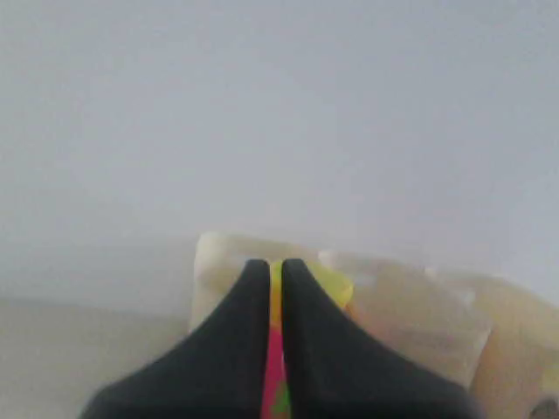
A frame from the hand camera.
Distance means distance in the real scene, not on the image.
* **est. distance point (532,68) to point (394,96):** 23 cm
* **depth at point (421,347):** 47 cm
* **distance camera to point (153,380):** 6 cm
* **camera depth of point (294,194):** 69 cm
* **dist point (421,347) to point (112,36):** 56 cm
* **point (394,96) observed depth:** 68 cm
* **camera range to point (457,71):** 68 cm
